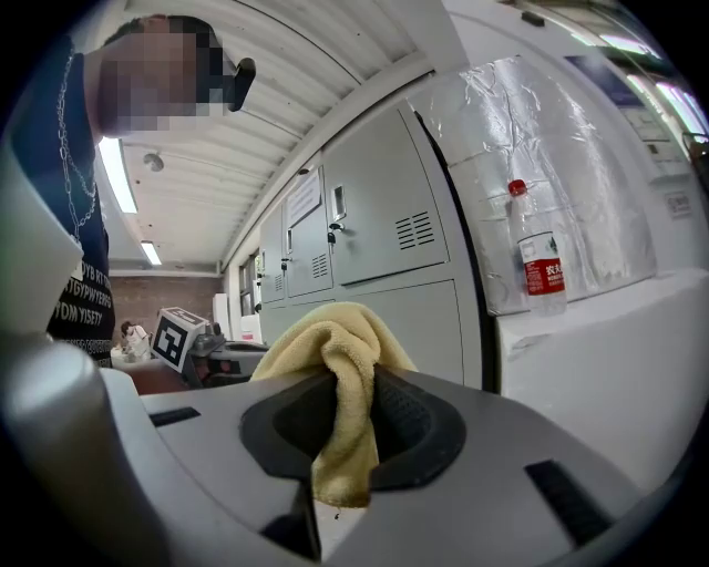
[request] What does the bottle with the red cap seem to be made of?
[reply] It seems to be made of clear plastic.
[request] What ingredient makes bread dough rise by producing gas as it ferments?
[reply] Yeast
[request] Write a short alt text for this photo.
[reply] A gripper holds a yellow cloth in front of grey lockers while a person in a cap stands to the left.
[request] Can you tell how far the cloth at (345, 367) is from the camera (mm)?
[reply] 91
[request] Tell me the distance between the camera and the spot at (372, 368). Give it in mm.
[reply] 95
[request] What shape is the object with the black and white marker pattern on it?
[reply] A cube
